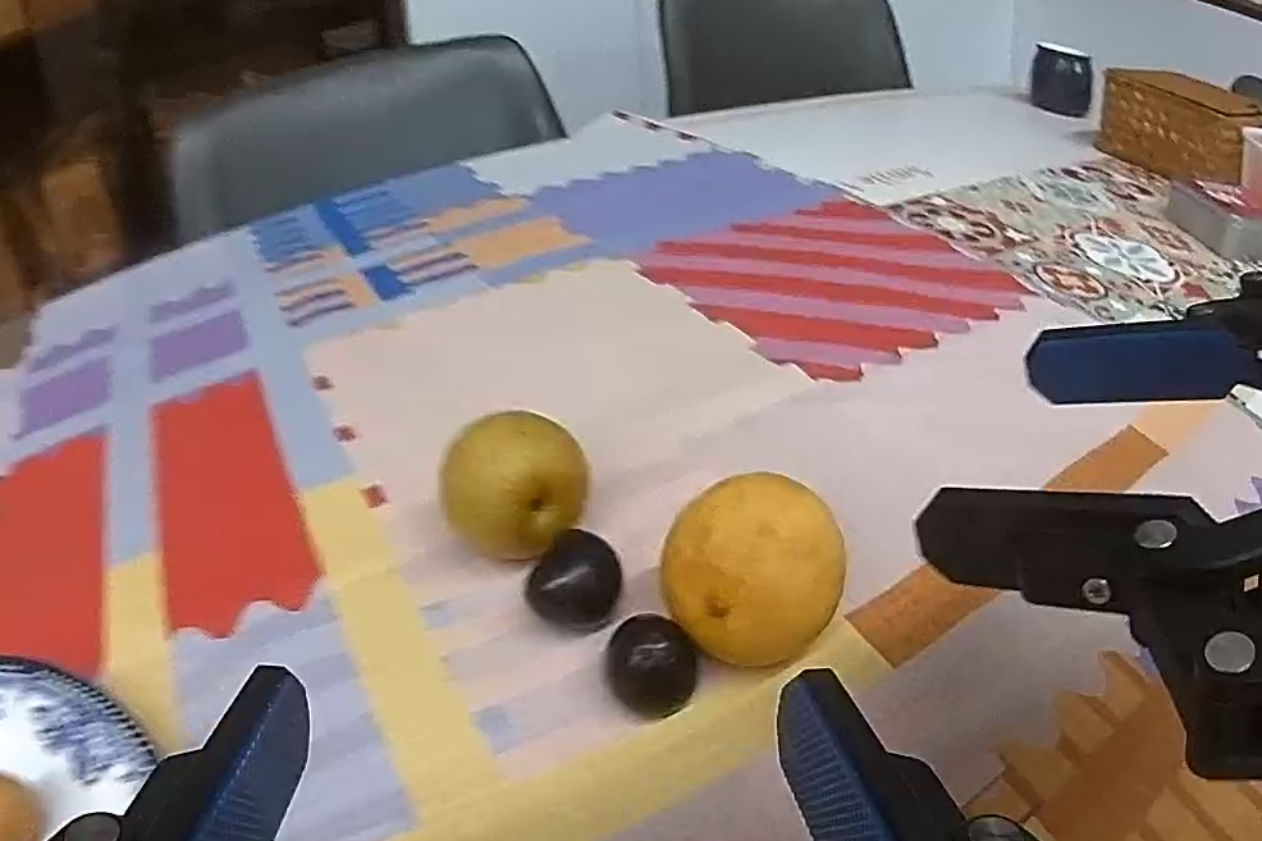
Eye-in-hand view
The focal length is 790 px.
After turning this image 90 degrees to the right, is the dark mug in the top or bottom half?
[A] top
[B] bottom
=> [B]
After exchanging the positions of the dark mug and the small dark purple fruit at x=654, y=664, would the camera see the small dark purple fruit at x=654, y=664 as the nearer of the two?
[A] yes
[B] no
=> [B]
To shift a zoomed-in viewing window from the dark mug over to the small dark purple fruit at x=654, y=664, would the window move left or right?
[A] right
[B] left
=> [B]
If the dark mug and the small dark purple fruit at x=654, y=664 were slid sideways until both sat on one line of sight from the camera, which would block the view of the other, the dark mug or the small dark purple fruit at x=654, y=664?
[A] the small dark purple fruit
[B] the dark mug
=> [A]
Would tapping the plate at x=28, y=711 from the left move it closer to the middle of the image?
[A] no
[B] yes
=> [B]
